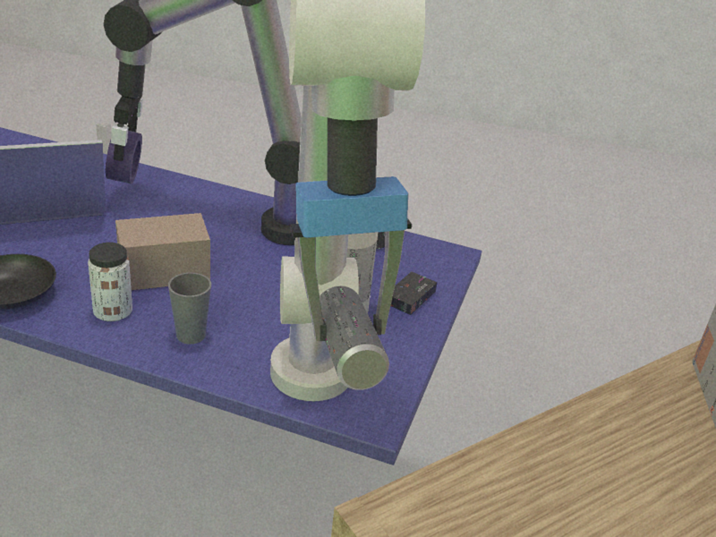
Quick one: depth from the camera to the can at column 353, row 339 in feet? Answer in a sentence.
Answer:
It's roughly 2.7ft from the lens.
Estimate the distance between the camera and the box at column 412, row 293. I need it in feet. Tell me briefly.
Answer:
4.9ft or so.
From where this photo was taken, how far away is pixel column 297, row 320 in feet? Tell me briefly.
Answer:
Roughly 3.9ft from the viewpoint.
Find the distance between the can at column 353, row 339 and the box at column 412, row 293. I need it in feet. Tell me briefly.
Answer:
Around 2.3ft, point to point.
